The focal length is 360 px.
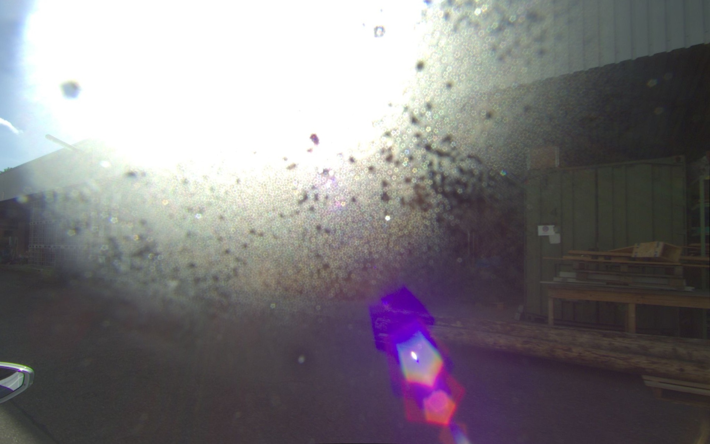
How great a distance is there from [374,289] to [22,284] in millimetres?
12295

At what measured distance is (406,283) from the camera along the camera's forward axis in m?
8.28

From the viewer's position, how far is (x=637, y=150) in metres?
12.2

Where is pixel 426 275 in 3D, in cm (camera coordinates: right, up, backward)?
(176, -112, -899)

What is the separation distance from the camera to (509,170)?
15.1 m

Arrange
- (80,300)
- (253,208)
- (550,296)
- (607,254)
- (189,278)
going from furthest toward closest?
(253,208), (189,278), (80,300), (550,296), (607,254)

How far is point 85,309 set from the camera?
7924mm

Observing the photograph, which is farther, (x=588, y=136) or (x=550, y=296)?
(x=588, y=136)

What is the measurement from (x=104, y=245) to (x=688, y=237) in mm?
18043

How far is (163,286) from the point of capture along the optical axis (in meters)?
12.3

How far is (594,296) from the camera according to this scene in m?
5.34

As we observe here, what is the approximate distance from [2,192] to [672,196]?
106 feet

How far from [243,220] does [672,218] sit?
97.4 ft

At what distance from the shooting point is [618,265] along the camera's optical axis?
5.32 m

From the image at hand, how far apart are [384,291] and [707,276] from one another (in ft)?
24.4

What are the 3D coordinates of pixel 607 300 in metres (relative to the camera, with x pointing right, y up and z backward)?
(3.66, -1.01, -5.29)

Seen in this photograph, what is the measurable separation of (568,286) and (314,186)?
16.1 metres

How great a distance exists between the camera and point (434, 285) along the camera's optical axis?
1003 centimetres

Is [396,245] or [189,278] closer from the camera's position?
[396,245]

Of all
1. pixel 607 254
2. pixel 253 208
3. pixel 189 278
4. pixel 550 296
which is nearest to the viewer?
pixel 607 254

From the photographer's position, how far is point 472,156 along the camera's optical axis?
13.9 metres

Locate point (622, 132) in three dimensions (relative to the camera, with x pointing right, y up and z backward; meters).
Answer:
(8.05, 2.79, -10.96)

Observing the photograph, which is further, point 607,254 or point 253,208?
point 253,208
